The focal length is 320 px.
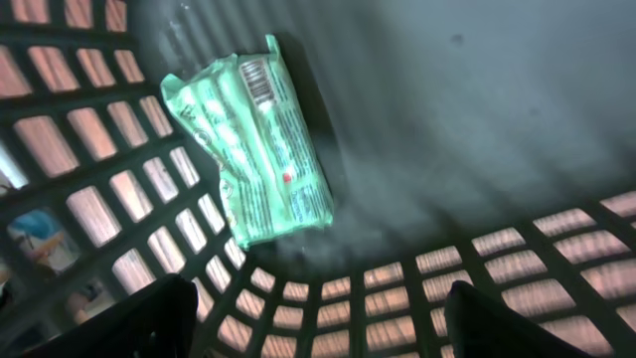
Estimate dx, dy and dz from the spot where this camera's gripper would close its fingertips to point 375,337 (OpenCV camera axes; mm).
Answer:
(30, 49, 73)

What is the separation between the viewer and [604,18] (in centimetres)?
16.9

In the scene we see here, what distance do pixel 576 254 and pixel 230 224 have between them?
189 mm

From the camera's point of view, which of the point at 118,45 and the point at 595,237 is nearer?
the point at 595,237

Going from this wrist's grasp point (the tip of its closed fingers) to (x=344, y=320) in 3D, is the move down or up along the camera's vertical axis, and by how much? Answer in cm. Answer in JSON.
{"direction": "down", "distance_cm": 4.8}

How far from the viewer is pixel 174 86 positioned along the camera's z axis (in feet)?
0.640

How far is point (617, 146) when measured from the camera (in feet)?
0.608

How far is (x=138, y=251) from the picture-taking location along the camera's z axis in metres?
0.158

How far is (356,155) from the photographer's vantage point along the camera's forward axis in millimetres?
209

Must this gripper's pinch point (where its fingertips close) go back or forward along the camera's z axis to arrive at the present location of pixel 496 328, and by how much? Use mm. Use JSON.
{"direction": "back", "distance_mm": 24}

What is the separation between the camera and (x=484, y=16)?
0.579 ft

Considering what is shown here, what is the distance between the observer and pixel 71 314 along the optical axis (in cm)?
12.4

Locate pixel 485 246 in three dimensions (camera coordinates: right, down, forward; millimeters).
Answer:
(98, 39, 190)

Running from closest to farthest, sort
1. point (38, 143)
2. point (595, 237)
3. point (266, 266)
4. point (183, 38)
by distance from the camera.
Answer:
point (38, 143) → point (595, 237) → point (183, 38) → point (266, 266)

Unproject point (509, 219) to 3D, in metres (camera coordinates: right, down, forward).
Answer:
(0.117, 0.024, 0.197)

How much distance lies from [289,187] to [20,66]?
135mm

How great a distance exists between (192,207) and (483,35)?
19.7cm

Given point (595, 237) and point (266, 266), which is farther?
point (266, 266)

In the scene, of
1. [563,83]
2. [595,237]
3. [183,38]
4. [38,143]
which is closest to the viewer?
[38,143]

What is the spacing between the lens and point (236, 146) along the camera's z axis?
7.68 inches

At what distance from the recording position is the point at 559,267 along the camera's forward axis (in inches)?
6.12

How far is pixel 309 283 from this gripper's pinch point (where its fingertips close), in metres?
0.139

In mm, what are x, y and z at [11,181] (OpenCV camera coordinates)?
(-117, 0, 122)

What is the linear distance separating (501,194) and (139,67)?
0.776ft

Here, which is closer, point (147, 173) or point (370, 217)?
point (147, 173)

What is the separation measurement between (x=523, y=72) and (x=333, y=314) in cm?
17.9

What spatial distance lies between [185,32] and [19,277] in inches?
6.17
